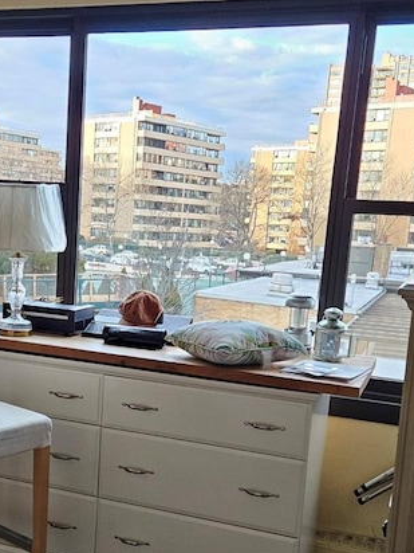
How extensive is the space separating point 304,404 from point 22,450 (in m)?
0.92

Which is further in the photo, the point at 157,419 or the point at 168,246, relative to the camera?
the point at 168,246

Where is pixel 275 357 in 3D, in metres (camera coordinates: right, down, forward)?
(0.23, 0.28, 2.57)

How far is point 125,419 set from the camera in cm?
256

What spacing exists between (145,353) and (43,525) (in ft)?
2.24

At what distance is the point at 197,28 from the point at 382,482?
1.98 meters

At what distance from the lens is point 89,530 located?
2616mm

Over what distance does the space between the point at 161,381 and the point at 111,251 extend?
102 cm

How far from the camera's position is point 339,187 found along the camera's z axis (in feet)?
10.0

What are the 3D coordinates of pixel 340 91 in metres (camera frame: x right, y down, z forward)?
(0.51, -0.71, 3.06)

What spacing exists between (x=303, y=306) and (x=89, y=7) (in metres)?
1.61

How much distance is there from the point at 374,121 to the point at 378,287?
25.4 inches

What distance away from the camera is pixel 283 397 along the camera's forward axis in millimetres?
2395

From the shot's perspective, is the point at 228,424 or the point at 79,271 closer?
the point at 228,424

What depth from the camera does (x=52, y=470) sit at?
2.65 meters

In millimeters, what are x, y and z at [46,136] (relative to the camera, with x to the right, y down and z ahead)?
(-749, -645, 3431)

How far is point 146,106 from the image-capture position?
3273 mm

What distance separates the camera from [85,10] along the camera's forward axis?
10.9 ft

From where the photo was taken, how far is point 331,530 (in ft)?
9.77

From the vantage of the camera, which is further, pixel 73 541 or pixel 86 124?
pixel 86 124

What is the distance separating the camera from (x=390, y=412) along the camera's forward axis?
115 inches
